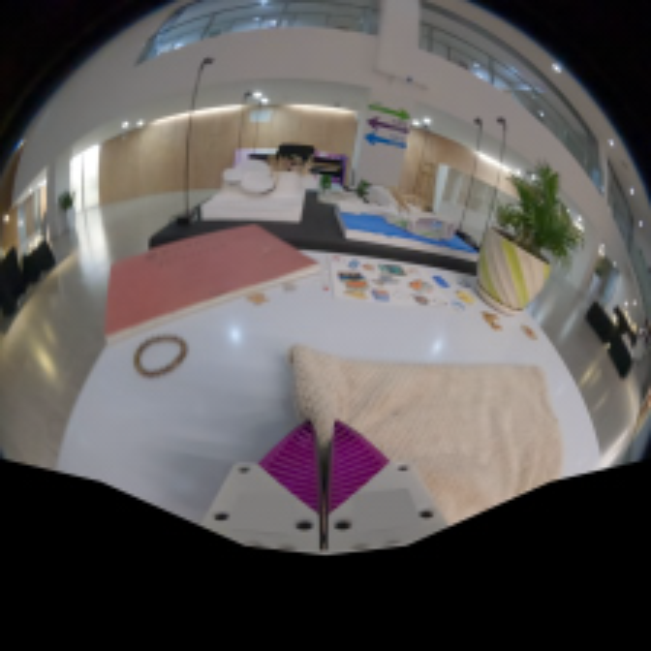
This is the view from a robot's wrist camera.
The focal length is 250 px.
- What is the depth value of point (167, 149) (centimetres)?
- About 359.5cm
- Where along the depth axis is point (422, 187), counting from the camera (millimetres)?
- About 4829mm
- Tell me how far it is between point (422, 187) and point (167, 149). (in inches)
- About 227.7in
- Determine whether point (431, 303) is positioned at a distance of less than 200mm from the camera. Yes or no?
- No
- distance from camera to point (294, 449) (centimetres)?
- About 11.8cm
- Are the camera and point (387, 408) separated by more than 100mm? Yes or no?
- Yes
